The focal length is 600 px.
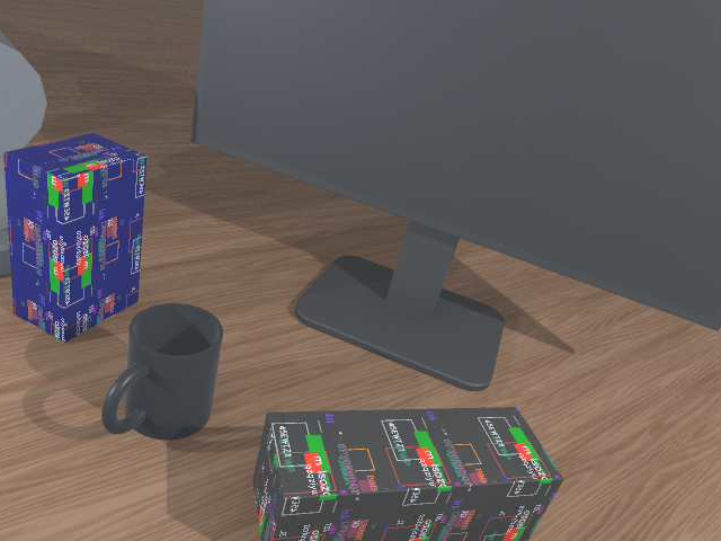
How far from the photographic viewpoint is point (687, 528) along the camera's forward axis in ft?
1.66

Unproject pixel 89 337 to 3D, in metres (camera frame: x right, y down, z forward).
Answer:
(-0.243, 0.060, 0.535)

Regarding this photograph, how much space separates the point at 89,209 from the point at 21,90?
0.13 m

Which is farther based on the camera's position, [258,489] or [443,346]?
[443,346]

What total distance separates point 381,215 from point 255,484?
0.55 metres

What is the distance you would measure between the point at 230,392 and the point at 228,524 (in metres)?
0.13

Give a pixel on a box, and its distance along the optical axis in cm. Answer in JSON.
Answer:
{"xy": [401, 476], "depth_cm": 38.8}

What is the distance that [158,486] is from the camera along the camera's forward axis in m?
0.42

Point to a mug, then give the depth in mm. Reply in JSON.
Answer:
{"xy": [167, 380], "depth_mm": 427}

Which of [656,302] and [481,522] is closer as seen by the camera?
[481,522]

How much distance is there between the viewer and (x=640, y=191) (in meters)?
0.54

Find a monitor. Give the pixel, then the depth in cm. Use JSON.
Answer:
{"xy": [530, 145], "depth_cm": 55.7}

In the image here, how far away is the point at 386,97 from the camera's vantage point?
58.1 cm

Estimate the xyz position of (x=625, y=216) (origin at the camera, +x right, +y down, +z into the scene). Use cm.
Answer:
(24.7, -5.0, 55.6)

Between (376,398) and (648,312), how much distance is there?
19.37 inches

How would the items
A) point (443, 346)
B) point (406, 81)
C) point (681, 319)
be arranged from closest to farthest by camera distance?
1. point (406, 81)
2. point (443, 346)
3. point (681, 319)

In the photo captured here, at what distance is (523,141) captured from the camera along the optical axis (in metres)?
0.56

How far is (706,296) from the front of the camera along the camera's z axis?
22.12 inches

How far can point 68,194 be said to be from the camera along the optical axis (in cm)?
45.6

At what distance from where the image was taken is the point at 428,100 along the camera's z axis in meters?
0.57
